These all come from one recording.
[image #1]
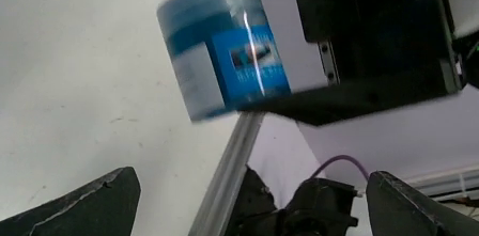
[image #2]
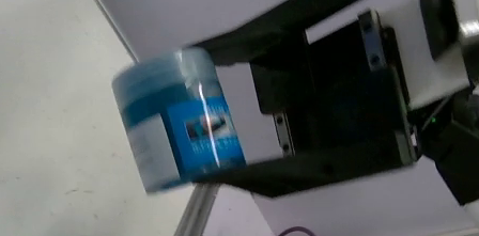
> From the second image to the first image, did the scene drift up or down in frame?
up
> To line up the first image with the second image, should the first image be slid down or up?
down
